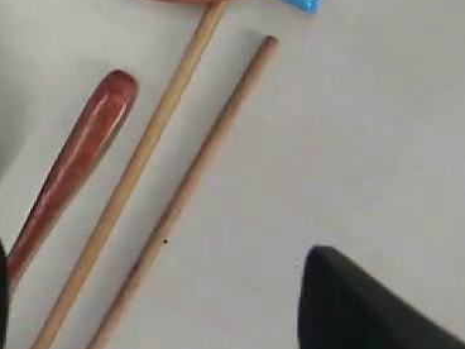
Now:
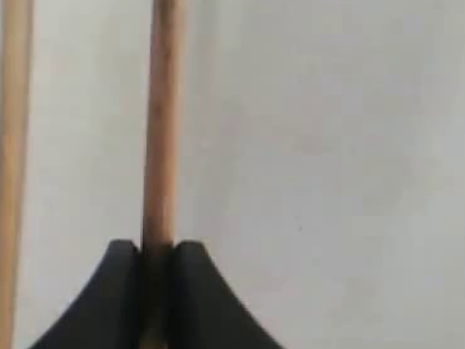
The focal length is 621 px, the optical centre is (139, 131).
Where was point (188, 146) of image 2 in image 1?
[241, 194]
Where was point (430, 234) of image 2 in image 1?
hidden
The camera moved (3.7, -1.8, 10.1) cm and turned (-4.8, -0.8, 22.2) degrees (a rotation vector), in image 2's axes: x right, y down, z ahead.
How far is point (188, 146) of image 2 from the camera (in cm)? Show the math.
Match in image 1: (241, 194)
Lens distortion: small
With the camera's turn undone = (241, 194) rotated by (4.8, 0.8, -22.2) degrees = (256, 98)
Parallax in x = 256 − 188 = 68 px
Pixels from centre = 256 − 139 = 117 px
Depth = (focal length × move right − pixels from centre × move ahead) / parallax = (621 × 3.7 − 117 × 10.1) / 68 = (2297.7 − 1181.7) / 68 = 1116 / 68 = 16.4 cm
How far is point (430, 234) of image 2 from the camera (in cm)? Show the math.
Match in image 1: hidden, so can't triangulate
Depth ≈ 17.4 cm
